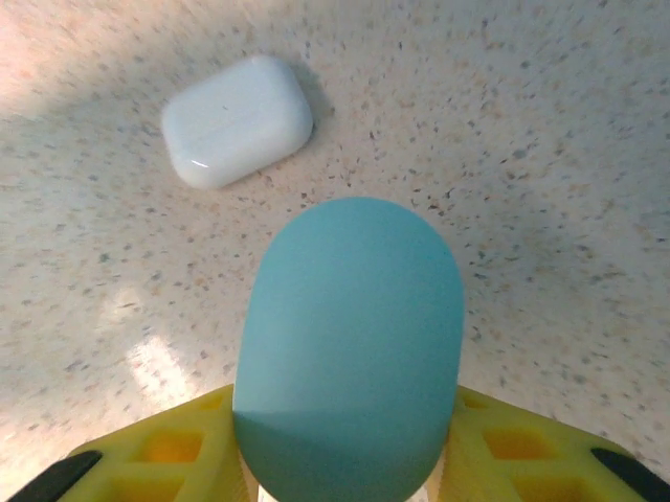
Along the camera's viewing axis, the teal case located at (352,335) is 7.2 cm out.
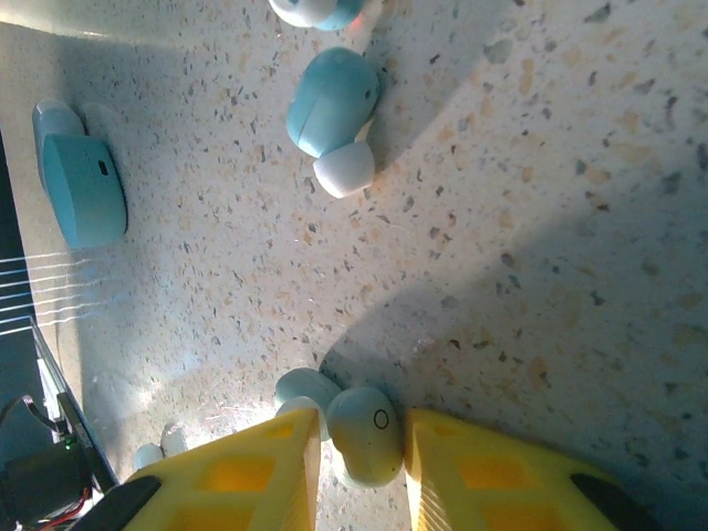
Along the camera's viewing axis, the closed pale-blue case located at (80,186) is 19.9 cm out.
